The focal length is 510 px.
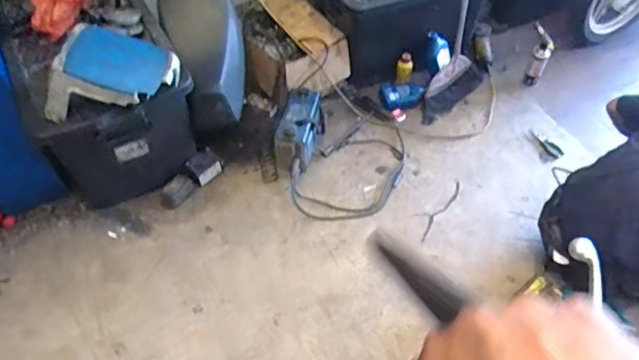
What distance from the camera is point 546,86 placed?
2306mm

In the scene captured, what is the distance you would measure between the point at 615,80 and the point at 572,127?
46.4cm

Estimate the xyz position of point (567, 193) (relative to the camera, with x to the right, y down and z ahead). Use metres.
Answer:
(0.771, 0.041, 1.588)

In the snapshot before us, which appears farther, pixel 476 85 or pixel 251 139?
pixel 476 85

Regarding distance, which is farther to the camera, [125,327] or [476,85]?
[476,85]

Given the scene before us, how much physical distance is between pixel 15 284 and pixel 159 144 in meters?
0.703

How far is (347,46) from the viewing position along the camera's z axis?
2.030 meters

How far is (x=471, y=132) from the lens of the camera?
2140 millimetres

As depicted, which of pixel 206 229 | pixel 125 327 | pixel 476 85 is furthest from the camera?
pixel 476 85

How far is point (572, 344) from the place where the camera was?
0.637 feet

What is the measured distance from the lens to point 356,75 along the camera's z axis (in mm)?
2127

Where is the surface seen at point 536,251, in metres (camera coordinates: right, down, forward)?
(0.744, 0.245, 1.756)

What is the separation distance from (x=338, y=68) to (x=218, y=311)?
3.414 ft

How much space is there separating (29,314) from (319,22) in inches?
61.11

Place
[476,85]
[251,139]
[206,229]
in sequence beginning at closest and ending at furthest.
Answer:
[206,229], [251,139], [476,85]

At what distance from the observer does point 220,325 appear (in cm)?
162.6

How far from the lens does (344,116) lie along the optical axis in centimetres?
213.0

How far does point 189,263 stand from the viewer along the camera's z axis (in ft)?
5.709

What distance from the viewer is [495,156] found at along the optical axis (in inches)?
79.93

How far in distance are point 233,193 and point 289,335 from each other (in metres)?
0.577

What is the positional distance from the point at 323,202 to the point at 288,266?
30.0 cm

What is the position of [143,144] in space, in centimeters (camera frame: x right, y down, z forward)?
(-60.1, -12.2, 175.7)
